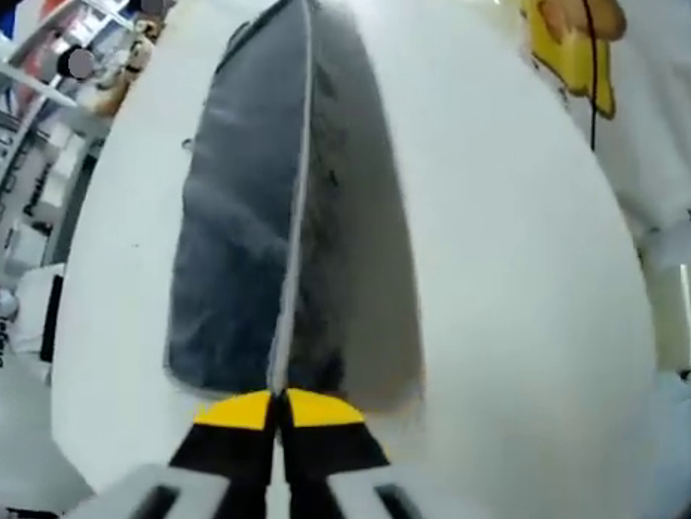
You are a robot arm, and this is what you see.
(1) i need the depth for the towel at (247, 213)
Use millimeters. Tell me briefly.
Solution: Its depth is about 303 millimeters.
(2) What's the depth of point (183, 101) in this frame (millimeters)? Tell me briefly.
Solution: It's 562 millimeters away.
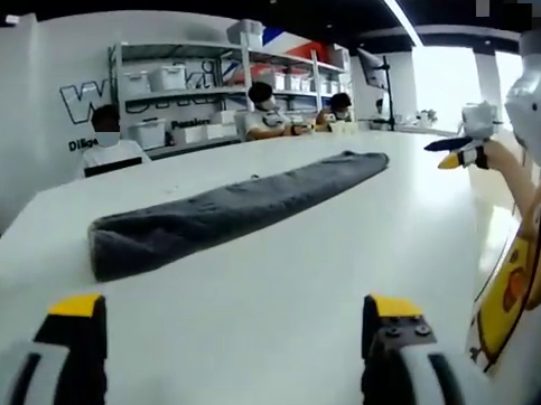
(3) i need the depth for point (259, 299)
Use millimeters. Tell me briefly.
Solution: Its depth is about 201 millimeters.
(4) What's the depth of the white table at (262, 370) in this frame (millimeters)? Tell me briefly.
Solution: It's 130 millimeters away.
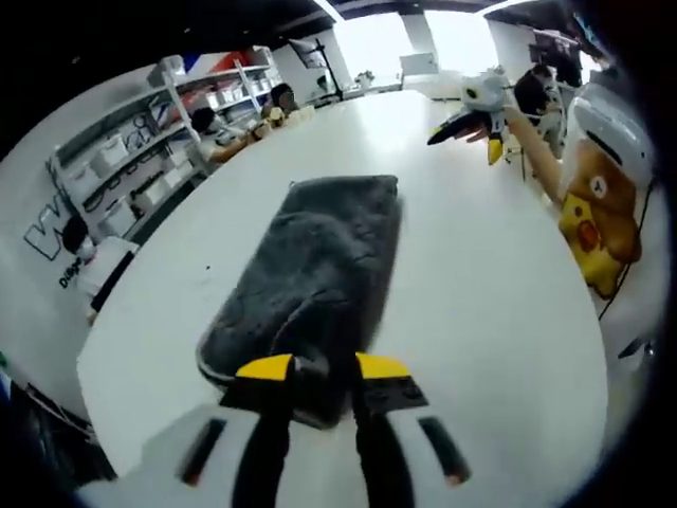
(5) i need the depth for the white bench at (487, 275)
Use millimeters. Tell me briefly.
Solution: Its depth is about 209 millimeters.
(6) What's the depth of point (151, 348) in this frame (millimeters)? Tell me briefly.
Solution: It's 276 millimeters away.
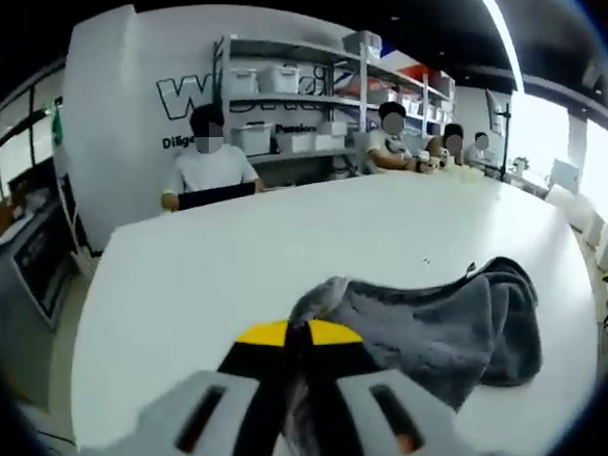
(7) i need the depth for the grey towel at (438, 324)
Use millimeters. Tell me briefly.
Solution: Its depth is about 232 millimeters.
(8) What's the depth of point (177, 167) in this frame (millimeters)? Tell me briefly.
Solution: It's 1170 millimeters away.
